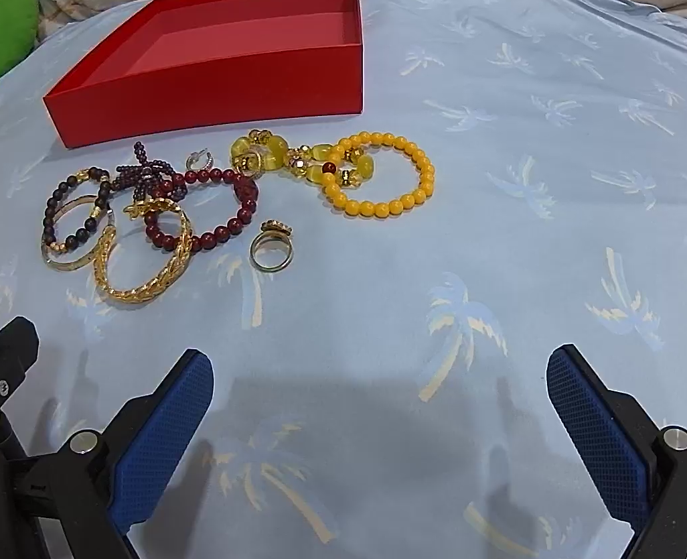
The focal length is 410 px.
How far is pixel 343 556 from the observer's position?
0.12 metres

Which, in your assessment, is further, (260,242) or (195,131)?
(195,131)

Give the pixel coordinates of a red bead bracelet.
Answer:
(218,230)

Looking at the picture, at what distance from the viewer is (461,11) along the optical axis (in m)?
0.38

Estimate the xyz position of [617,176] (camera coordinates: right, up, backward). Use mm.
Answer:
(173, 62, -215)

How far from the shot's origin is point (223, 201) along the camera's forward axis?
22.0cm

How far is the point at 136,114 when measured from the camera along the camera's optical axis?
246 millimetres

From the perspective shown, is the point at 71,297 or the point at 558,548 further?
the point at 71,297

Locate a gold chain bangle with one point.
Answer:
(144,287)

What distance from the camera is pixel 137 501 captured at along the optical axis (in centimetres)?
7.1

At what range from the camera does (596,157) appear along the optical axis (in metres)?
0.23

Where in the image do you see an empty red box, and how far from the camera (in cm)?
(218, 103), 24.4 cm

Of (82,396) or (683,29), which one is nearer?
(82,396)

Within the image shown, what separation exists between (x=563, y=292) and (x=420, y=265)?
0.222ft

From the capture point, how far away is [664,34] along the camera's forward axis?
37.8 cm

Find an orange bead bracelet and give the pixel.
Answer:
(379, 207)

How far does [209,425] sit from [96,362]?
0.07 m

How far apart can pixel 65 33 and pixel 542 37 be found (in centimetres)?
65.9

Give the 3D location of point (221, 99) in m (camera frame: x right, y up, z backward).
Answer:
(-0.081, 0.113, -0.242)

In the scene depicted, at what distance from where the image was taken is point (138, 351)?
0.555ft

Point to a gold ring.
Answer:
(272,251)

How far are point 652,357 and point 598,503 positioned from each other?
72 mm
